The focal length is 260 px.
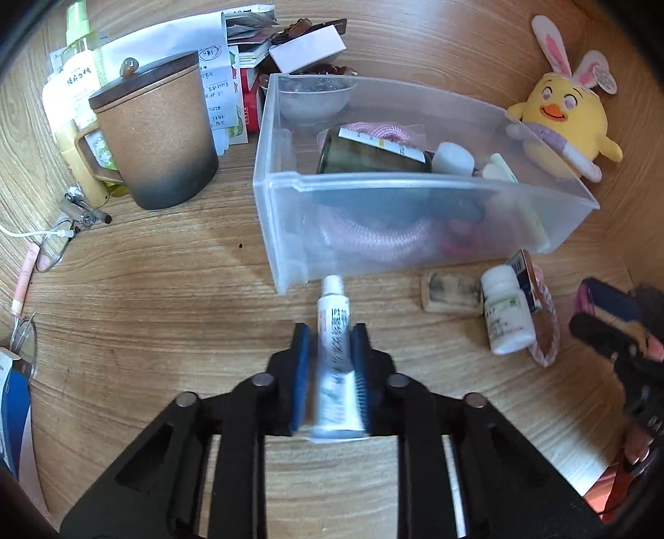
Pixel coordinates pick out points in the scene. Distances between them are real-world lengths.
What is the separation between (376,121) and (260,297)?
7.91 inches

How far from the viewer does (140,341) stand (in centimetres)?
11.6

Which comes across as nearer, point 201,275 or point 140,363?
point 140,363

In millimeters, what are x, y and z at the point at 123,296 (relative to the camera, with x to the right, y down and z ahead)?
(-142, 19, 130)

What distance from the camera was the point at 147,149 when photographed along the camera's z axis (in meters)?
0.125

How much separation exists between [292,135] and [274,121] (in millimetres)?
121

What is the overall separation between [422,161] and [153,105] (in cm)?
16.1

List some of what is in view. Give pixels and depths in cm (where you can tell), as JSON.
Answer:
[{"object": "dark glass bottle", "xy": [374, 155]}, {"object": "white tube", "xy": [334, 332], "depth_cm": 11.7}, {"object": "lidded brown mug", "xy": [157, 136], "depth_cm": 12.4}, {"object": "clear plastic bin", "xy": [415, 194]}]

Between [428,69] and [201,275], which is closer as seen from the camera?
[201,275]

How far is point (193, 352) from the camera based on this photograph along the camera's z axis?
0.118 meters

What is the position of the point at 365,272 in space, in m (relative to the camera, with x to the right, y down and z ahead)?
(0.020, 0.003, 0.149)

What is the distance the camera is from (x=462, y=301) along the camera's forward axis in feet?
0.442

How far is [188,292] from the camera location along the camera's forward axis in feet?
0.452

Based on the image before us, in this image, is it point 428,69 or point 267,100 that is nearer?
point 267,100

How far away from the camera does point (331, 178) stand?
0.084 metres

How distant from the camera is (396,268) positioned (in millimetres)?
151

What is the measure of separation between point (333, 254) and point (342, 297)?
0.022 metres

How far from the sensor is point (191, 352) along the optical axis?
11.8 cm
